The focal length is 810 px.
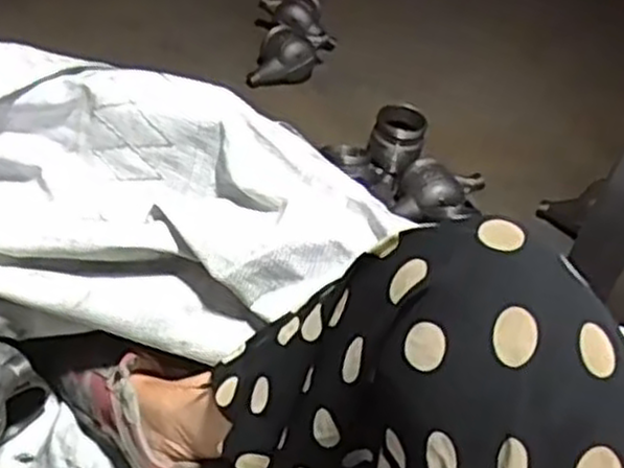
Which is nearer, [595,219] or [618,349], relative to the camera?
[618,349]

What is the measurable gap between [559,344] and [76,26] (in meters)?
1.317

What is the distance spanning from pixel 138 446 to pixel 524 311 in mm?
403

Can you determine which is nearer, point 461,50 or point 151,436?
point 151,436

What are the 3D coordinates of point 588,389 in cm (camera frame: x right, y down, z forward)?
(13.3, 7.5, 39.7)

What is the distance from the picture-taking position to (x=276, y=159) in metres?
0.681

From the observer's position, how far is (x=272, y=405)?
0.533m

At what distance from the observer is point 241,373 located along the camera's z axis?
58.8cm

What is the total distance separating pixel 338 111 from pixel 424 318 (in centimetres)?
105.2

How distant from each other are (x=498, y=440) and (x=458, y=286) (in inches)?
3.04

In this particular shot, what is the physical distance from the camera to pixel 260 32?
4.854 feet

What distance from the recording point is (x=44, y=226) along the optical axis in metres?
0.737

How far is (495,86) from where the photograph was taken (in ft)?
5.159

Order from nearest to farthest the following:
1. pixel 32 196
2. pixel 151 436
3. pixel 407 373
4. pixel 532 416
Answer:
pixel 532 416, pixel 407 373, pixel 151 436, pixel 32 196

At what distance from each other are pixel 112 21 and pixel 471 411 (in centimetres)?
128.9

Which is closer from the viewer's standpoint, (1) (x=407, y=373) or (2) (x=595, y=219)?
(1) (x=407, y=373)

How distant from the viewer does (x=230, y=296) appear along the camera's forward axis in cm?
66.7

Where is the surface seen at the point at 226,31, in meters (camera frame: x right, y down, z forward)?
(-0.160, -0.375, 1.491)

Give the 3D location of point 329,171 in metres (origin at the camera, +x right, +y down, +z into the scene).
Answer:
(0.014, -0.053, 0.690)

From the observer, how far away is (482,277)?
412 millimetres

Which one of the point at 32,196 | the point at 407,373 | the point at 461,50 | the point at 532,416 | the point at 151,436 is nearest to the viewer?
the point at 532,416

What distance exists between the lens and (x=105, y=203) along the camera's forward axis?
0.743 metres

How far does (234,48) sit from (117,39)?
223mm
